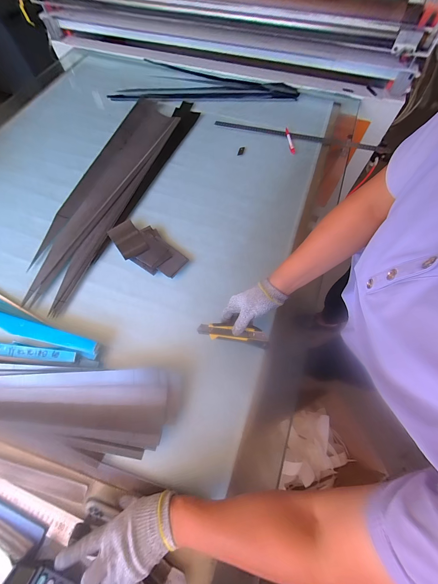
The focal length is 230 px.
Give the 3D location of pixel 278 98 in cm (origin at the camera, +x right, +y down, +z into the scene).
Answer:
(25.5, -82.5, 98.9)

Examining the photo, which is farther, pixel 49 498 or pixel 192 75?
pixel 192 75

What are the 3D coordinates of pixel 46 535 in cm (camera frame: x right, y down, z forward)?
(-30.3, 42.7, 40.6)

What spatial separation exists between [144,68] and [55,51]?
54.6cm

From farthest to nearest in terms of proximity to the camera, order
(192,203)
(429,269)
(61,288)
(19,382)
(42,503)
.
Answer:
(192,203), (61,288), (19,382), (42,503), (429,269)

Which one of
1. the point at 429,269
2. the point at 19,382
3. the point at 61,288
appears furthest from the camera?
the point at 61,288

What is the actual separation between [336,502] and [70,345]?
0.55 metres

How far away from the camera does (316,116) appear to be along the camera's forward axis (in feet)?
3.37

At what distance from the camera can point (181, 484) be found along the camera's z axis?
0.42 metres

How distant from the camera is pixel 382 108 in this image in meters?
1.01

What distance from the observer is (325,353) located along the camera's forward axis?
1.10 metres

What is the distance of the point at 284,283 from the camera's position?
0.43 m

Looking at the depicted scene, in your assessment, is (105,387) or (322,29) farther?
(322,29)

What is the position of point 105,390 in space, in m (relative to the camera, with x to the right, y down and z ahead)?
(-0.230, 0.201, 0.470)

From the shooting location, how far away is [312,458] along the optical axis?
837mm

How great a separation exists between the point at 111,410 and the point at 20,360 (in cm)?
25.8

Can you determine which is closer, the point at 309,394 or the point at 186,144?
the point at 186,144

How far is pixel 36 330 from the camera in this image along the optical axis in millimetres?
531

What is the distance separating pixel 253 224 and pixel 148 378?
1.692 feet

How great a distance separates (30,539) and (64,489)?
0.07 meters

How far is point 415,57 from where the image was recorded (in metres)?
0.87

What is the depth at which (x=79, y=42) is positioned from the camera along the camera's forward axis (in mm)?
1227

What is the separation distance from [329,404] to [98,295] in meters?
0.95
